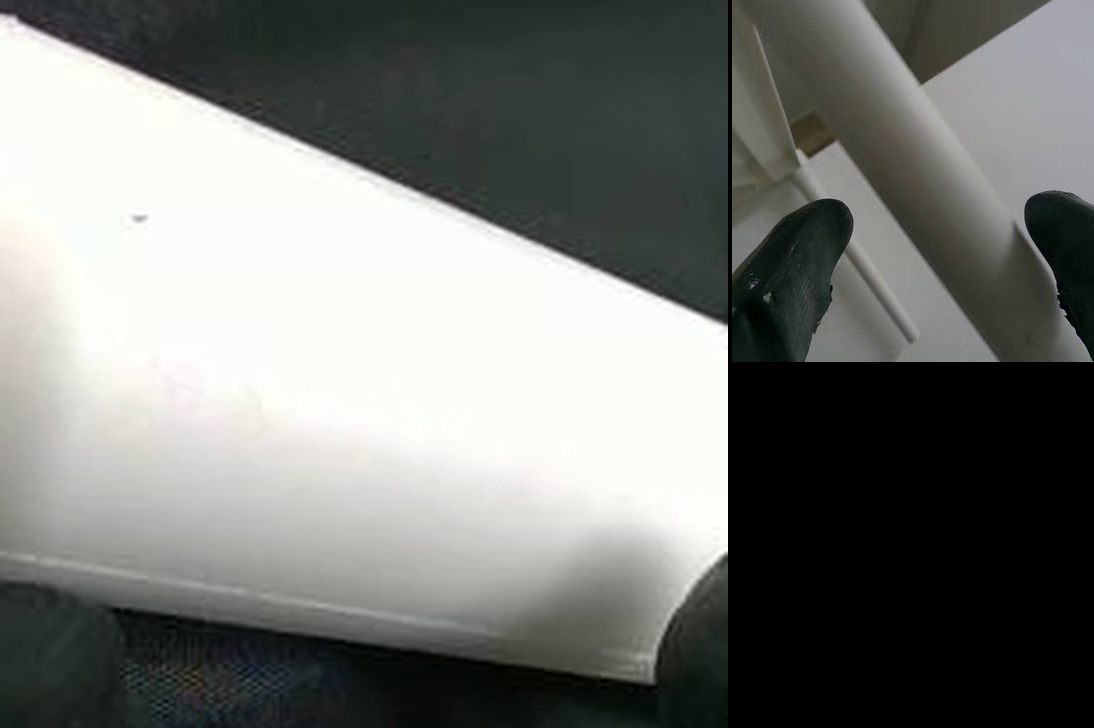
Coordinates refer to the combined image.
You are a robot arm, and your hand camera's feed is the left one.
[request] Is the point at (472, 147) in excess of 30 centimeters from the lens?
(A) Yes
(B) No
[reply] B
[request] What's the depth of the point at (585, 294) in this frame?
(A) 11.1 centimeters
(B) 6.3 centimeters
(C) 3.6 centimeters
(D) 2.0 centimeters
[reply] A
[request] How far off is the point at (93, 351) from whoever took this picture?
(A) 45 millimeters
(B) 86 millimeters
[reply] B
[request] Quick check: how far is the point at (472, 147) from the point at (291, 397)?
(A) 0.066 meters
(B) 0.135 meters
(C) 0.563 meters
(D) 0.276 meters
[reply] A
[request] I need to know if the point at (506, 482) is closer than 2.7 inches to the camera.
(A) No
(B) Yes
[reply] A
